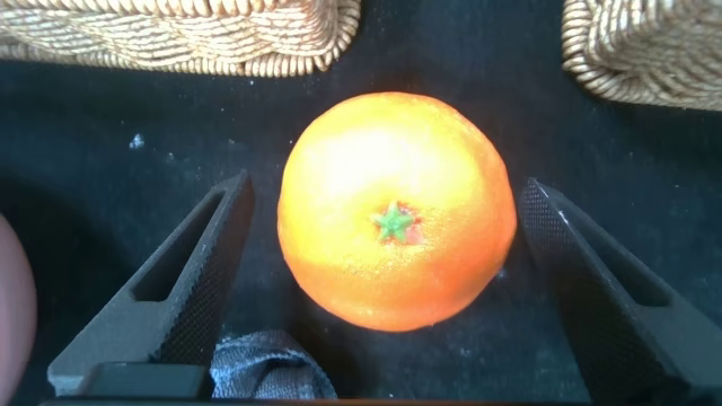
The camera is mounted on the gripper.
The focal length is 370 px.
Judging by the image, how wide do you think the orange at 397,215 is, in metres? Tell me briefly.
The orange at 397,215 measures 0.067 m across.
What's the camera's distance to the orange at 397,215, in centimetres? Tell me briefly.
Along the camera's viewing axis, the orange at 397,215 is 9.3 cm out.
